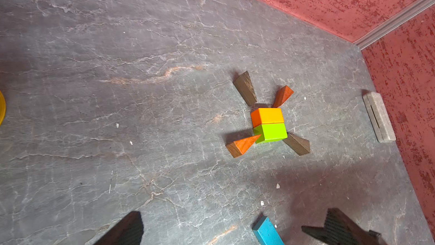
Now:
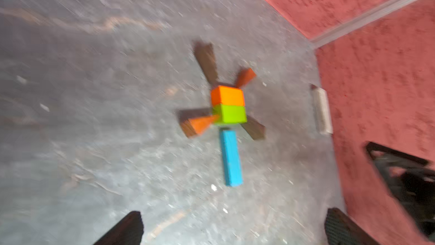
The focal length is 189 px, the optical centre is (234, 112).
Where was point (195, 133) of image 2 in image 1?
[240, 153]
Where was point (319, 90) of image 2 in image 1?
[372, 94]
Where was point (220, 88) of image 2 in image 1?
[259, 109]
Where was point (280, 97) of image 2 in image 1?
[325, 108]
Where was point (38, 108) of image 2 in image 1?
[127, 143]
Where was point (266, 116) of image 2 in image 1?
[310, 130]
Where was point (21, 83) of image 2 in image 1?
[117, 127]
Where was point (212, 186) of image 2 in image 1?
[260, 201]
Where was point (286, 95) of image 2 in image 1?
[331, 105]
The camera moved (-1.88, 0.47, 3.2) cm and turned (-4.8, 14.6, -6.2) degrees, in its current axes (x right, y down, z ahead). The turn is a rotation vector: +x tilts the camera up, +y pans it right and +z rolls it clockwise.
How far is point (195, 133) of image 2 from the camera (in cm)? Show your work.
Match in image 1: (240, 153)
Lens distortion: small
Corrected for the turn = (240, 153) rotated by (4.8, -14.6, 6.2) degrees = (188, 135)
Parallax in x = 188 − 195 = -7 px, too small to triangulate
Estimated depth ≈ 27.9 cm
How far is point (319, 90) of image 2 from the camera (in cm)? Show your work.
Match in image 1: (372, 94)
Lens distortion: small
Corrected for the turn = (372, 94) rotated by (4.8, -14.6, 6.2) degrees = (311, 92)
Parallax in x = 311 − 319 = -8 px, too small to triangulate
Estimated depth ≈ 71.5 cm
